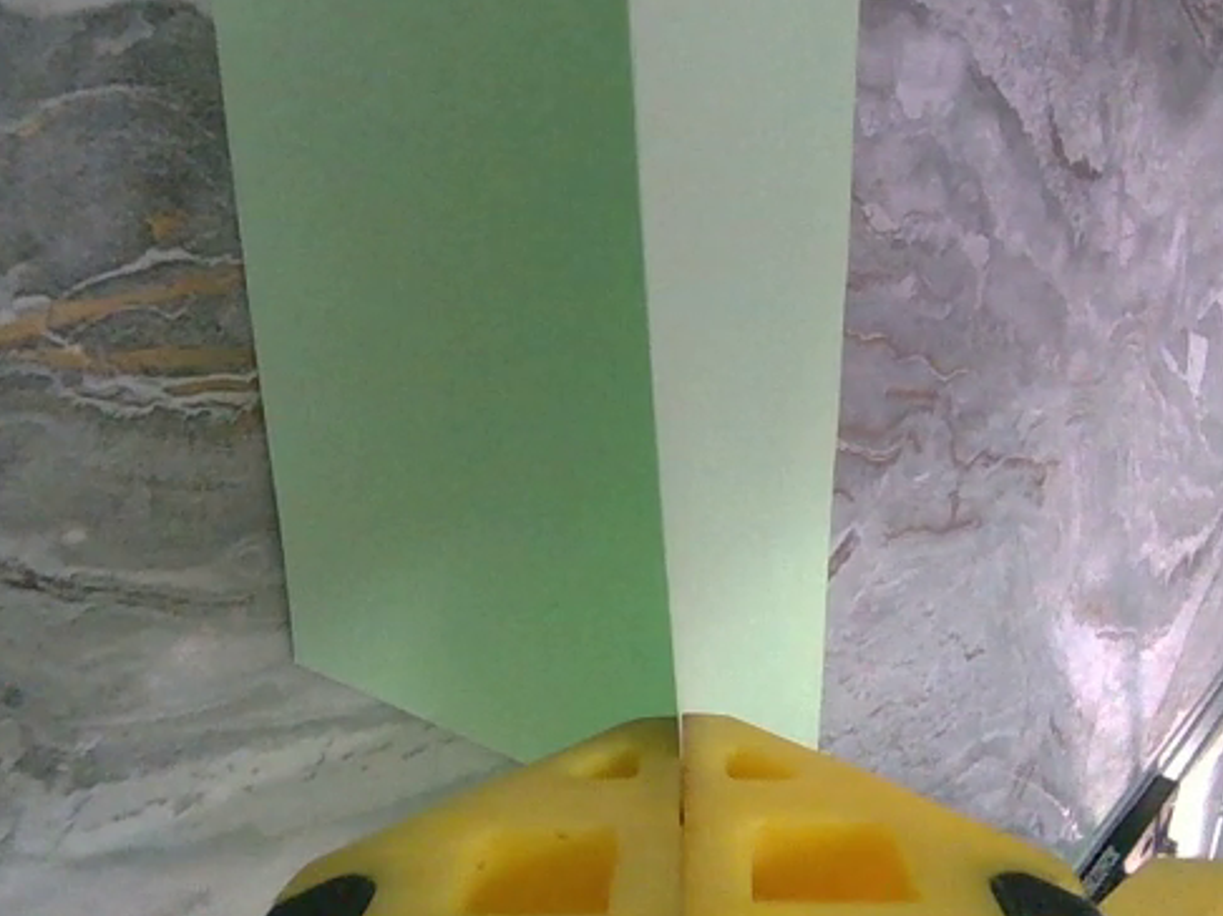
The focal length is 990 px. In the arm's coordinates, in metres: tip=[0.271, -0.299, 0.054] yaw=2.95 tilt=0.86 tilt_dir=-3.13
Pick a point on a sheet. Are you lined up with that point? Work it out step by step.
Sheet: at (476, 250)
Spot straight below the gripper: (426, 629)
Offset right in the picture ≈ -0.011 m (measured in the arm's xy plane; from this camera angle, the point appears right of the landing spot)
Offset up in the picture ≈ 0.050 m
Picture right, in the arm's axes = (cos(yaw), sin(yaw)) = (cos(2.95), sin(2.95)) = (-0.982, 0.190)
Picture up, in the arm's axes = (-sin(yaw), cos(yaw)) = (-0.190, -0.982)
Move = offset right × picture right + offset up × picture up = -0.011 × (-0.982, 0.190) + 0.050 × (-0.190, -0.982) = (0.001, -0.051) m
Goal = tip + move = (0.271, -0.299) + (0.001, -0.051) = (0.272, -0.350) m
Length of the move = √(0.001² + (-0.051)²) = 0.051 m
Lined up (within 0.02 m)? 0.051 ≥ 0.02, so no
